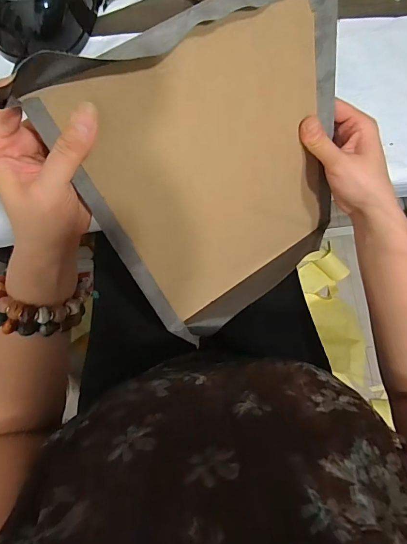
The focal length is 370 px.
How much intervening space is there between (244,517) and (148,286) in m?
0.208

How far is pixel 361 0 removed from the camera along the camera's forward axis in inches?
22.94

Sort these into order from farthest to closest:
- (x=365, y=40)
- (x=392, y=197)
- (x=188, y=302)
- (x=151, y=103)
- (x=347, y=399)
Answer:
(x=365, y=40) > (x=188, y=302) > (x=392, y=197) > (x=347, y=399) > (x=151, y=103)

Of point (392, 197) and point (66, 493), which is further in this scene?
point (392, 197)

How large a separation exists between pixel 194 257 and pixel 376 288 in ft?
0.636

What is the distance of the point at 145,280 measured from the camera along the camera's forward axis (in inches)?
14.36

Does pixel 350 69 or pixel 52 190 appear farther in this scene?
pixel 350 69

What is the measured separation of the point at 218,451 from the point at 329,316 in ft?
2.850

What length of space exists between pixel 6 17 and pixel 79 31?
0.339 ft

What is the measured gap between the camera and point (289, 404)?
1.019 ft

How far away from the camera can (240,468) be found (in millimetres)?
254

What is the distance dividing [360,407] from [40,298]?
0.866 ft

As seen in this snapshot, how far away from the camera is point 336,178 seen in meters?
0.350

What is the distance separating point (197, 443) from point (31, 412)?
0.166 m

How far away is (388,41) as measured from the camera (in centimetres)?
58.0

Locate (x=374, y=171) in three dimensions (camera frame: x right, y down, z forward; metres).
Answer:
(0.160, -0.097, 0.346)

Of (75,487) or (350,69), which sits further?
(350,69)

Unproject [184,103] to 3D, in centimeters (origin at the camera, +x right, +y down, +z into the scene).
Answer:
(-1.5, -12.5, 25.6)

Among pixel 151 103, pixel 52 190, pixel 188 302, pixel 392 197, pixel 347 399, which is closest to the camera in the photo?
pixel 52 190

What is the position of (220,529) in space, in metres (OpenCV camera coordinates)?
(0.008, 0.134, 0.216)

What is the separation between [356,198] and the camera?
355 millimetres

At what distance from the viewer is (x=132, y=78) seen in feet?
0.743

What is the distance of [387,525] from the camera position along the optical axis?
223 millimetres
